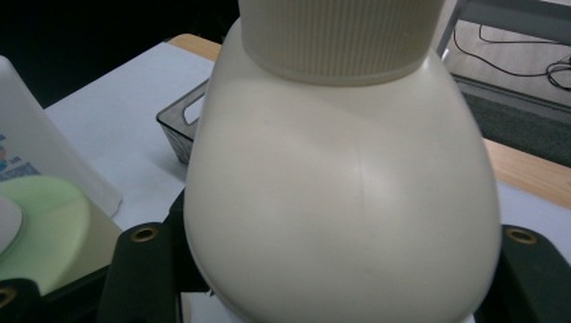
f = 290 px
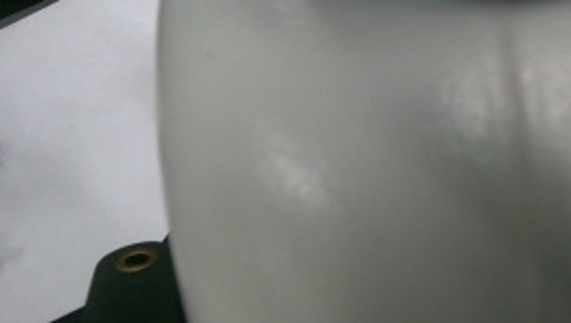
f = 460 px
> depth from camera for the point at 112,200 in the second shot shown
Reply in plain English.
I'd say 34.7 centimeters.
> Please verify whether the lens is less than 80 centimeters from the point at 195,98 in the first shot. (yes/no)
Yes
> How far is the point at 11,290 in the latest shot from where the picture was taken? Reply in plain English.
Estimated at 31.6 centimeters.
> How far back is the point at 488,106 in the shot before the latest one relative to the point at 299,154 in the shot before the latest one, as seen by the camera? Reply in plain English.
Close to 131.6 centimeters.
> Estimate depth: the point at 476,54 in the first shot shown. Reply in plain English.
164.8 centimeters or so.
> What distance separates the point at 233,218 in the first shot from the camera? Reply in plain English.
About 6.1 centimeters from the camera.
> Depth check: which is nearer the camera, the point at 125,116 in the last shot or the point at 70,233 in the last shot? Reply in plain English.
Looks like the point at 70,233 in the last shot.
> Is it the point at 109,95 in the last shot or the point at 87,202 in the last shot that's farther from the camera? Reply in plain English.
I'd go with the point at 109,95 in the last shot.
